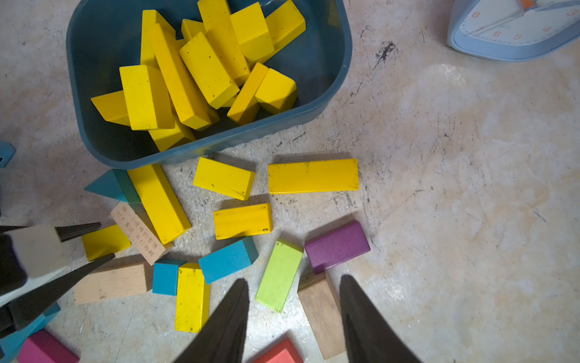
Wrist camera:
the yellow building blocks at <207, 68> camera distance = 19 cm
the surface at <100, 220> depth value = 25 cm
the surface at <81, 106> distance to camera = 18 cm
camera depth of the surface at <223, 136> = 16 cm
more remote of the surface at <202, 255> and the surface at <222, 66> = the surface at <202, 255>
the surface at <223, 136> to the yellow building blocks at <207, 68> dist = 7 cm
